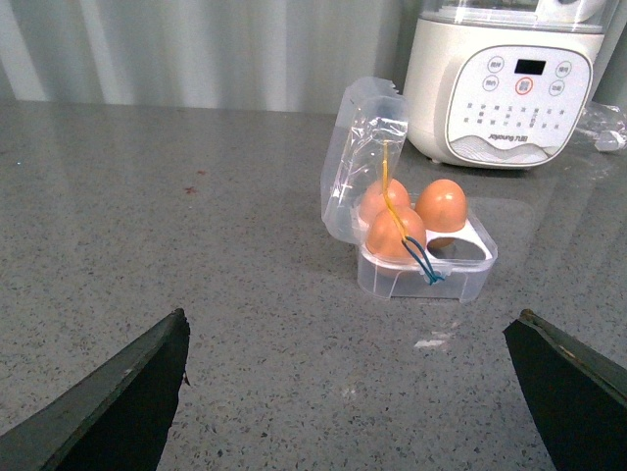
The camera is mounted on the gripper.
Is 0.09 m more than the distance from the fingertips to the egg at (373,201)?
No
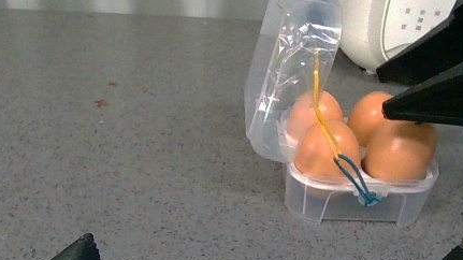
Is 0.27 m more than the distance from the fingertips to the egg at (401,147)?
Yes
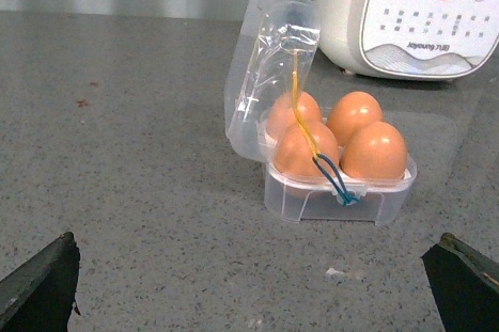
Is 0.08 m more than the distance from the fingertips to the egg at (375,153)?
No
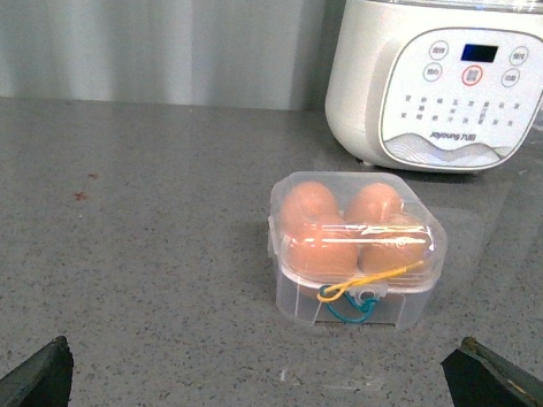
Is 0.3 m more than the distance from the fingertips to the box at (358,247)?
Yes
